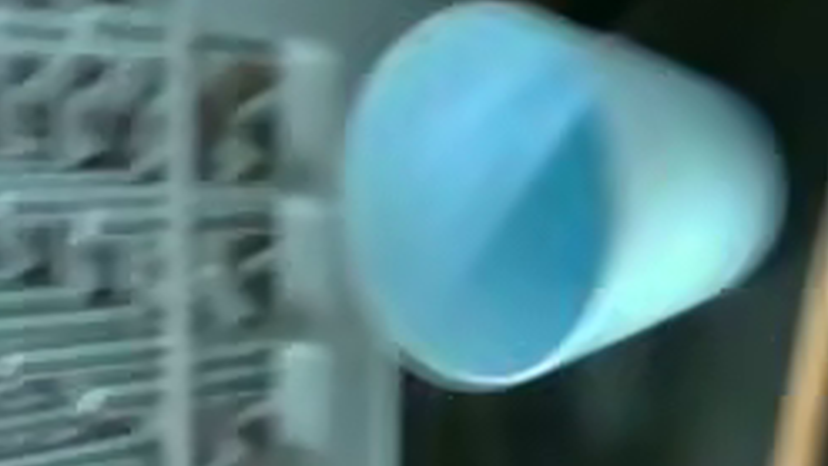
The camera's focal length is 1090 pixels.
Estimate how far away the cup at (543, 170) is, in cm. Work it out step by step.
Actual size ≈ 9.6 cm
Endpoints: (351, 257), (724, 89)
Size in the image = sqrt((724 - 351)^2 + (257 - 89)^2) = 409 px
Depth = focal length * actual size / size in the image = 1090 * 9.6 / 409 = 25.6 cm
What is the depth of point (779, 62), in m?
0.27
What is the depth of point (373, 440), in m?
0.32
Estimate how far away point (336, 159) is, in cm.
29.0
